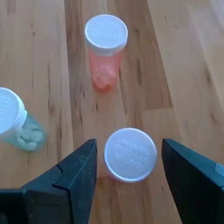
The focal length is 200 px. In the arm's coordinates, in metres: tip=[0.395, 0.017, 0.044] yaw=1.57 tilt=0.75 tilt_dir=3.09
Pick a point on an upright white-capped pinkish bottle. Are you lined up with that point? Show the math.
Upright white-capped pinkish bottle: at (129, 154)
Going straight down, the gripper lands at: (133, 146)
Offset right in the image ≈ -0.003 m
Offset up in the image ≈ -0.006 m
Image right, in the arm's axes = (cos(yaw), sin(yaw)) = (cos(1.57), sin(1.57)) = (0.001, 1.000)
Image up, in the arm's axes = (-sin(yaw), cos(yaw)) = (-1.000, 0.001)
Move = offset right × image right + offset up × image up = -0.003 × (0.001, 1.000) + (-0.006) × (-1.000, 0.001) = (0.006, -0.003) m
Goal = tip + move = (0.395, 0.017) + (0.006, -0.003) = (0.401, 0.014) m
Length of the move = √(0.006² + (-0.003)²) = 0.007 m
Lined up (within 0.02 m)? 0.007 < 0.02, so yes
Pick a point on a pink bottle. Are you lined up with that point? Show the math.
Pink bottle: at (106, 50)
Going straight down, the gripper lands at: (133, 146)
Offset right in the image ≈ -0.015 m
Offset up in the image ≈ 0.056 m
Image right, in the arm's axes = (cos(yaw), sin(yaw)) = (cos(1.57), sin(1.57)) = (0.001, 1.000)
Image up, in the arm's axes = (-sin(yaw), cos(yaw)) = (-1.000, 0.001)
Move = offset right × image right + offset up × image up = -0.015 × (0.001, 1.000) + 0.056 × (-1.000, 0.001) = (-0.056, -0.015) m
Goal = tip + move = (0.395, 0.017) + (-0.056, -0.015) = (0.339, 0.002) m
Length of the move = √((-0.056)² + (-0.015)²) = 0.058 m
Lined up (within 0.02 m)? 0.058 ≥ 0.02, so no
